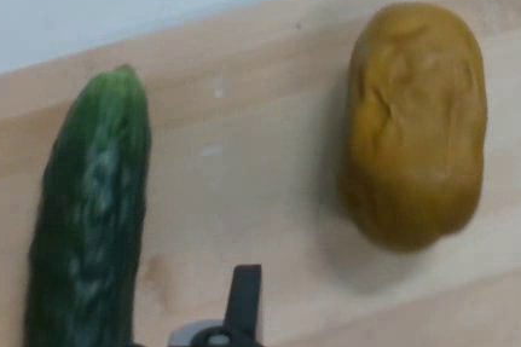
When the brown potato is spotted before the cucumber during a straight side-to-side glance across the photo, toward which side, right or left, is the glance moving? Left
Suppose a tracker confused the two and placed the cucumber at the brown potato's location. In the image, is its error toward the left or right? Right
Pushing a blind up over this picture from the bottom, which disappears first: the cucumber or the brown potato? The cucumber
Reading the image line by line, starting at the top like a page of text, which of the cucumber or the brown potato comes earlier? The brown potato
